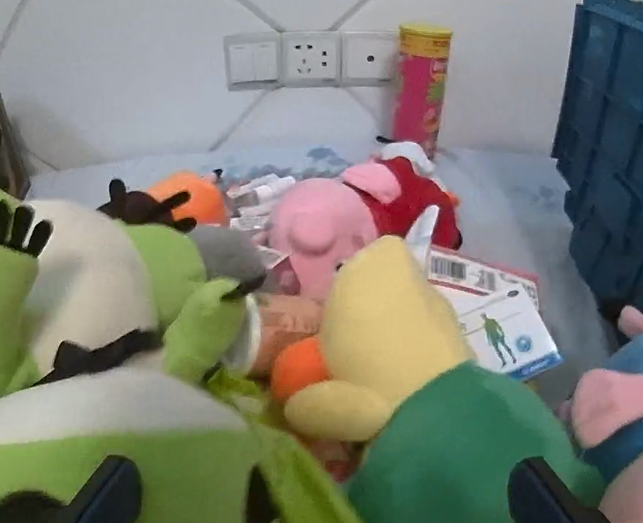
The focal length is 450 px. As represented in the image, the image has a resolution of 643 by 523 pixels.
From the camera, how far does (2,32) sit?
20.64 inches

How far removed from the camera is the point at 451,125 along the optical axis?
2.261ft

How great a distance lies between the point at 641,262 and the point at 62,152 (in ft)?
2.684

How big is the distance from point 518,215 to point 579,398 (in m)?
0.381

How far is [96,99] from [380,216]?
1.762 feet

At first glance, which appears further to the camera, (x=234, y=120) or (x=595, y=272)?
(x=234, y=120)

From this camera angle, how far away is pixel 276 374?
231mm

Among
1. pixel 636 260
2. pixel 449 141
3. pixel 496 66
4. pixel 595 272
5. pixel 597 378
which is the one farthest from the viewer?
pixel 449 141

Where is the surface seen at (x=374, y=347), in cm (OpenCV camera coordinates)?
(2.4, 3.9, 20.4)

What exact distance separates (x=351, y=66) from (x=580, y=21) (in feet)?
1.173

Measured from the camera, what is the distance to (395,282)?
212mm

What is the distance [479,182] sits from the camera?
0.596 metres

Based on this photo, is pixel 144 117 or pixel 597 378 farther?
pixel 144 117

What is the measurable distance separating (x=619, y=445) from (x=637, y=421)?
0.62 inches

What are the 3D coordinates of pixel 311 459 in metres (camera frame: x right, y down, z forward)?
(-0.004, 0.084, 0.180)

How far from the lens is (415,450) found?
0.570 ft

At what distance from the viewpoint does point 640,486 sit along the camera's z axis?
0.462 ft

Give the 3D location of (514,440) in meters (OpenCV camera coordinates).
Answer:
(0.084, 0.075, 0.170)

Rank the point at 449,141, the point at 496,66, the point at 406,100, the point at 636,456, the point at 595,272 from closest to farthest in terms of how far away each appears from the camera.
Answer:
the point at 636,456 < the point at 595,272 < the point at 406,100 < the point at 496,66 < the point at 449,141

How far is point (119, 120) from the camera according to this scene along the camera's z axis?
65.6 centimetres

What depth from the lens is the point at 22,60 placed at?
0.564m

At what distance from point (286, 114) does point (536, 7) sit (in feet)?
1.418
